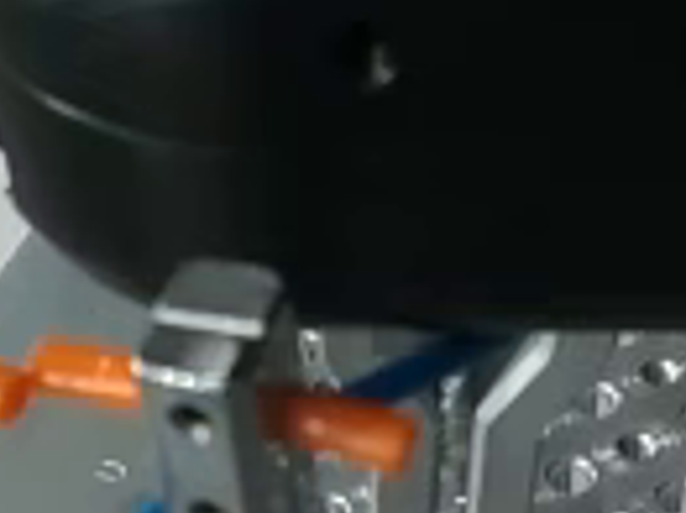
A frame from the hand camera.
### Report the depth value at the point at (662, 410). [centimetres] Answer in a sentence.
The camera sees the point at (662, 410) at a depth of 30.6 centimeters.

### Are the camera and the point at (217, 499) separated by more than 4 centimeters? Yes or no?
yes

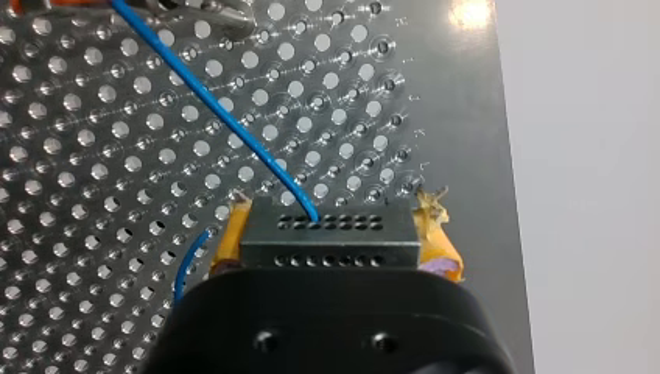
### Report the depth value at the point at (545, 164). [centimetres] Answer in a sentence.
The camera sees the point at (545, 164) at a depth of 31.7 centimeters.

### Are the camera and the point at (3, 141) separated by more than 10 centimeters? Yes or no?
yes

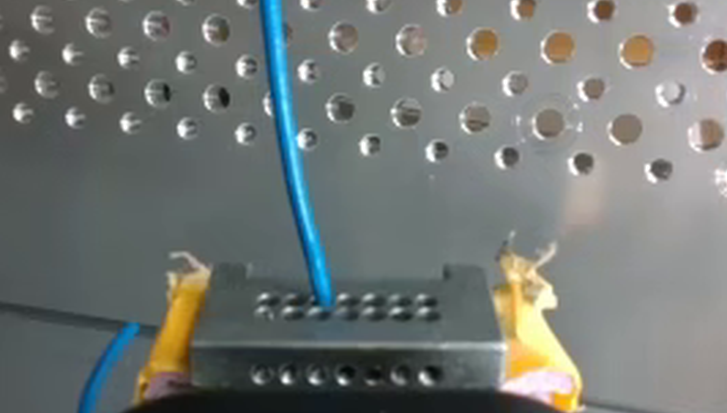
### Report the depth value at the grey metal connector at (348, 329). [centimetres] Answer in a sentence.
The camera sees the grey metal connector at (348, 329) at a depth of 10.9 centimeters.

### Are the camera and the point at (403, 53) separated by more than 50 centimeters? Yes or no?
no

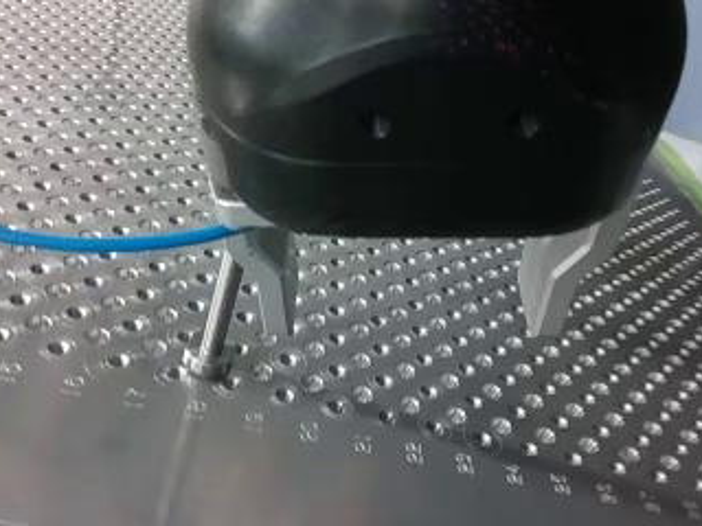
### Report the depth value at the thin post at (220, 318). [centimetres] Answer in a sentence.
The camera sees the thin post at (220, 318) at a depth of 23.6 centimeters.

### Are the camera and the point at (681, 115) separated by more than 130 centimeters? Yes or no?
no

